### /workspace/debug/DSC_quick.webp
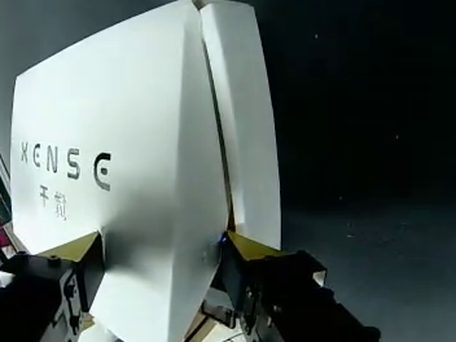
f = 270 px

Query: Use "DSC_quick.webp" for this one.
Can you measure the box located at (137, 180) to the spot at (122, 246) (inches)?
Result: roughly 1.2 inches
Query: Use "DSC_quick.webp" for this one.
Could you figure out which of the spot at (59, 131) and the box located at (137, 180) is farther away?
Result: the spot at (59, 131)
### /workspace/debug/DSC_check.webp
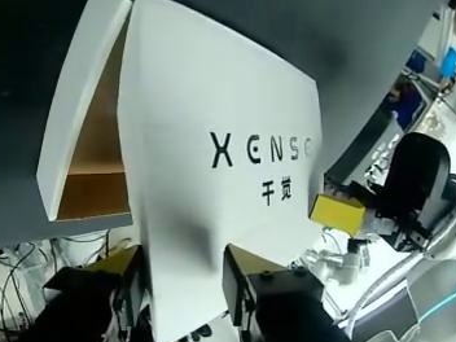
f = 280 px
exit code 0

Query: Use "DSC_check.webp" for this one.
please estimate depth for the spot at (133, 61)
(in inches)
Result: roughly 3.8 inches
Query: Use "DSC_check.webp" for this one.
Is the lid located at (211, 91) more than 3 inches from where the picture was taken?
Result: yes
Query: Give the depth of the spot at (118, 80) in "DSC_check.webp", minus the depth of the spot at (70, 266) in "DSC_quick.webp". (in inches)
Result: 3.1 inches
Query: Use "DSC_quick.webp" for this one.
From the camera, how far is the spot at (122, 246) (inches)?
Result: roughly 4.1 inches
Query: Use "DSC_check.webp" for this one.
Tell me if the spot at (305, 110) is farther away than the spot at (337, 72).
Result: no
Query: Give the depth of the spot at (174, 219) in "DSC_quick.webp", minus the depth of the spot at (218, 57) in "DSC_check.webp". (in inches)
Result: -1.6 inches
